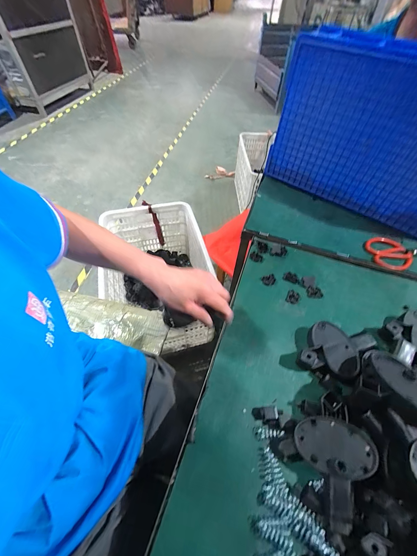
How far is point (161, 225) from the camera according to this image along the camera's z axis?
1.197 m

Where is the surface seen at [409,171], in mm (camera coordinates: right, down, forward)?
(431, -228, 484)

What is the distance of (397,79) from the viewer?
403 millimetres

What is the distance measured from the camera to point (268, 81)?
2.037m

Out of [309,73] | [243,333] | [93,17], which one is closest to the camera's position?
[243,333]

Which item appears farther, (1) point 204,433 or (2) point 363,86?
(2) point 363,86

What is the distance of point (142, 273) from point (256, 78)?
2.667 metres

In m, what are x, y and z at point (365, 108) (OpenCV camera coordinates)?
(0.330, -0.356, 0.475)

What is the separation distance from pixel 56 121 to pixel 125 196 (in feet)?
3.185

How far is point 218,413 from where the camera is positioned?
0.365 meters

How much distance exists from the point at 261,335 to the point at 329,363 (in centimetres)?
12.0

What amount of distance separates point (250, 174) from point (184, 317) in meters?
1.264

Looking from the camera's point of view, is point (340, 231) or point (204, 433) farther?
point (340, 231)

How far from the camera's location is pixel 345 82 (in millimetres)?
462

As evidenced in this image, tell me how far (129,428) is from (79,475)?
0.082 meters

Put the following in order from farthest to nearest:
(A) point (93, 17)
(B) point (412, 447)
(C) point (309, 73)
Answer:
(A) point (93, 17)
(C) point (309, 73)
(B) point (412, 447)

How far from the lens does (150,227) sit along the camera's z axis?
114.9cm

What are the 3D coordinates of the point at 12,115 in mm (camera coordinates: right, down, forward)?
(-1489, -1233, 1713)

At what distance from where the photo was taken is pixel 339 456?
29.8cm

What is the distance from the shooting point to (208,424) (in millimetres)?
356

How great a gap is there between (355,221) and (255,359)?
0.484 m

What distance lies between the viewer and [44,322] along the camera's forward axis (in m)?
0.211

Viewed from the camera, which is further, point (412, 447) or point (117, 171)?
point (117, 171)
